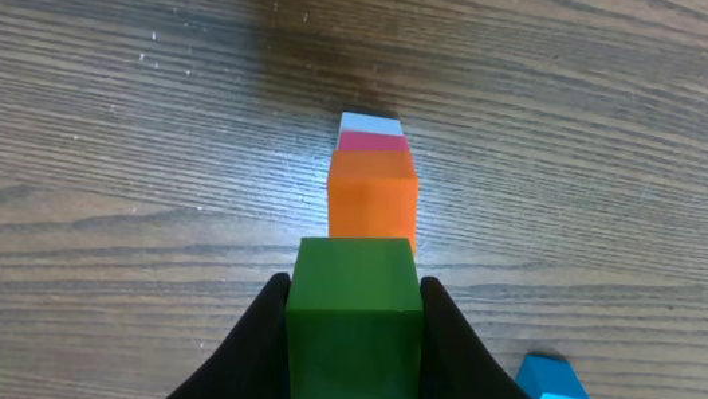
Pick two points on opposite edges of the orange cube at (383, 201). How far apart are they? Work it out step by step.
Real size ≈ 2.6 cm
Edge pixels: (327, 201), (416, 201)
Size in pixels = 416 - 327 = 89 px
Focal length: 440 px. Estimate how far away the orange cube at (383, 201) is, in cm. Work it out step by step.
Distance = focal length * real size / size in pixels = 440 * 2.6 / 89 = 12.9 cm
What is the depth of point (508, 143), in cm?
20.0
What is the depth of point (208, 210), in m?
0.213
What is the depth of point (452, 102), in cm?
19.4
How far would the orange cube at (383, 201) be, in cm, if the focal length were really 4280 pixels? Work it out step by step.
Distance = focal length * real size / size in pixels = 4280 * 2.6 / 89 = 125.0 cm
